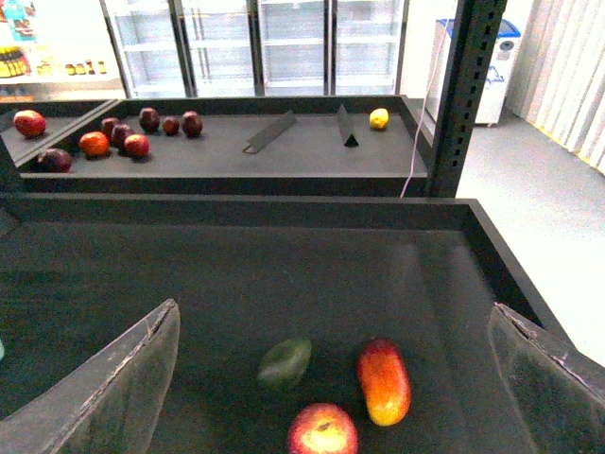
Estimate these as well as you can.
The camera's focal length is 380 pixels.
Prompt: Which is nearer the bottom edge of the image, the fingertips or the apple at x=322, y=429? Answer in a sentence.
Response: The apple at x=322, y=429 is nearer the bottom of the image than the fingertips.

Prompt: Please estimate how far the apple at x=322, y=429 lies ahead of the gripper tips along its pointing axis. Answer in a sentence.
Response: Measured along the approach axis, the fingertips are short of the apple at x=322, y=429 by 17 centimeters.

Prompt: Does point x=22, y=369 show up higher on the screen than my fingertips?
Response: No.

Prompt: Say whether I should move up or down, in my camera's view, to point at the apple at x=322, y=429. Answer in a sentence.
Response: For the jaws to point directly at the apple at x=322, y=429, the camera frame direction is down.

